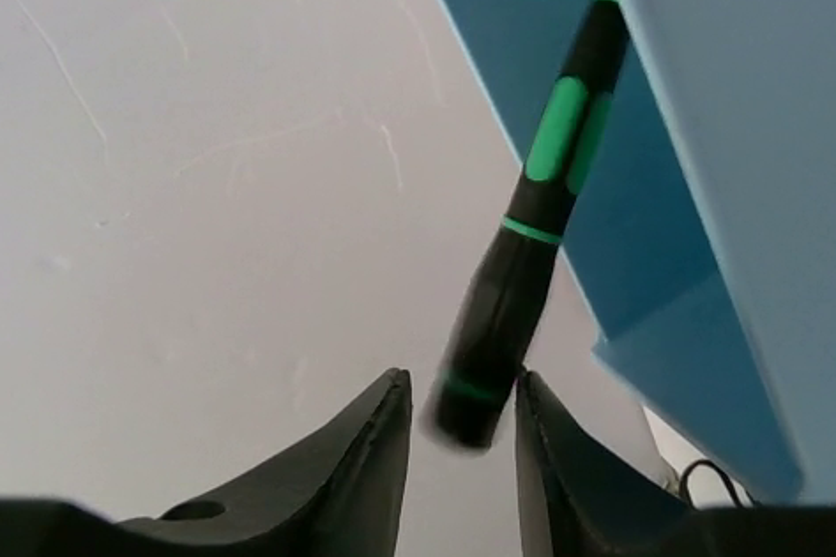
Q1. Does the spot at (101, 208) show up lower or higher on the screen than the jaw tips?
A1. In the image, the spot at (101, 208) appears higher than the jaw tips.

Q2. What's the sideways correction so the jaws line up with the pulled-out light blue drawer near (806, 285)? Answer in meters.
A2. Estimate: 0.055 m right.

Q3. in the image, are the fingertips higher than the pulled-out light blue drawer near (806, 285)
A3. No.

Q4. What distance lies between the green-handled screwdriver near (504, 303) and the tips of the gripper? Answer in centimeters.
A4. The fingertips are 3.0 cm from the green-handled screwdriver near (504, 303).

